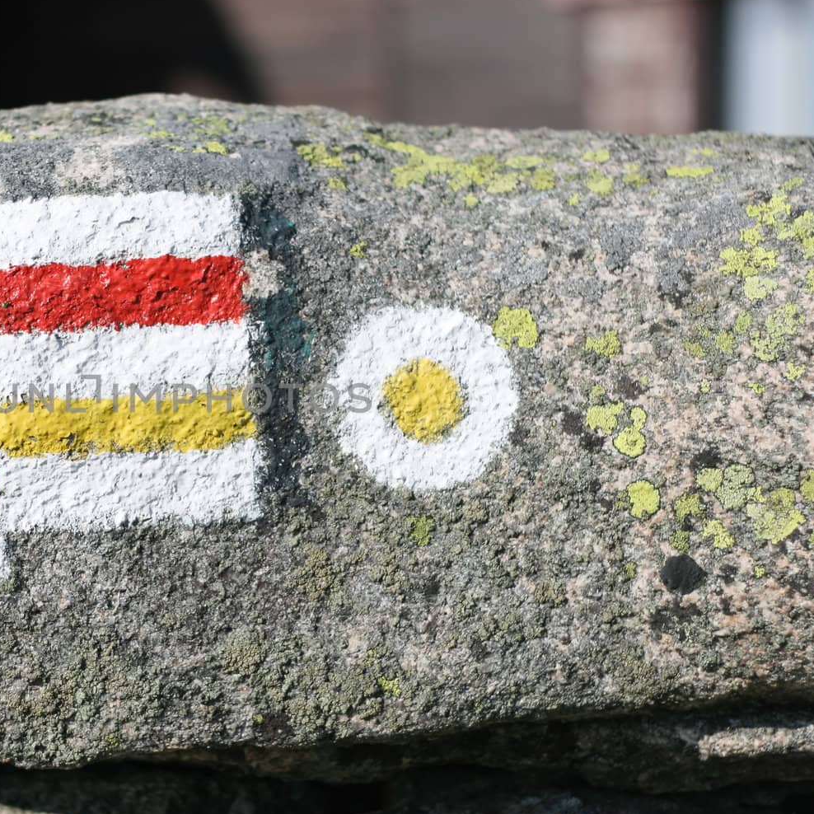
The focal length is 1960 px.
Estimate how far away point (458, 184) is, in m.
1.126
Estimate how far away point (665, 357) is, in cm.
107.7
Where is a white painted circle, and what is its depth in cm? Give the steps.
Position in the image: (460, 361)
Edges: (414, 308), (437, 488)
Apparent size = √((437 − 414)² + (488 − 308)²) = 181 px
Actual size ≈ 10.0 cm
Depth = focal length × actual size ÷ apparent size = 1960 × 10.0 ÷ 181 = 108.3 cm
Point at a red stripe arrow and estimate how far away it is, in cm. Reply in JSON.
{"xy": [60, 292], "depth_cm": 106.8}
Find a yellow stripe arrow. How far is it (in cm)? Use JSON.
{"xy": [60, 428], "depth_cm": 107.1}
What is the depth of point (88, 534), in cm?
107.4
